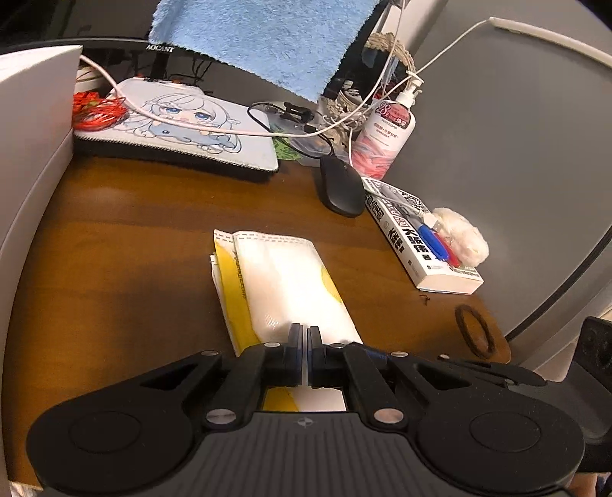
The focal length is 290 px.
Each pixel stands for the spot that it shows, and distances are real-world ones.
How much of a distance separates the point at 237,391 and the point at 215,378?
0.02 metres

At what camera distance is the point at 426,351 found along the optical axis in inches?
8.70

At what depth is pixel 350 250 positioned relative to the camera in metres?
0.28

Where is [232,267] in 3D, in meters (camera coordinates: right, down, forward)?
(-0.045, 0.000, 0.171)

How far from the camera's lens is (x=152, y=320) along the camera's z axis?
141 mm

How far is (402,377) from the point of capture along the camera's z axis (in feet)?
0.26

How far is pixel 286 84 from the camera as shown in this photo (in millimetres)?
381

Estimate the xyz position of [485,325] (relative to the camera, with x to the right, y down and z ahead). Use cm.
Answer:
(21.8, 7.2, 29.2)

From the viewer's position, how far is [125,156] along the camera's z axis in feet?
0.72

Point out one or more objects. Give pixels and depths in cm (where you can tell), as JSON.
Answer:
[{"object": "blue towel", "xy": [260, 38], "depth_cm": 30.9}, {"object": "brown wooden desk", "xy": [126, 237], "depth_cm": 17.0}, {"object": "hair tie", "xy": [473, 332]}, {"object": "mouse", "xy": [340, 185], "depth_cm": 32.6}, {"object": "bottle", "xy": [386, 138], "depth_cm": 39.3}, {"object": "book", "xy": [417, 245], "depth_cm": 29.6}]

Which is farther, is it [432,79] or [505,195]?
[432,79]

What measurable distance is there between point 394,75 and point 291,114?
0.679 ft

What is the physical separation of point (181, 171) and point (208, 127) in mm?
57

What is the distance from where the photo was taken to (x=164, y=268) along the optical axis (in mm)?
168

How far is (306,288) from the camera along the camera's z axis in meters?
0.18

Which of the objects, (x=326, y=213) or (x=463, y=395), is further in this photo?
(x=326, y=213)

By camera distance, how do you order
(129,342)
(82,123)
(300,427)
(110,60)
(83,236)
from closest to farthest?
(300,427)
(129,342)
(83,236)
(82,123)
(110,60)

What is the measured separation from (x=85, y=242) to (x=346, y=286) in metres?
0.20
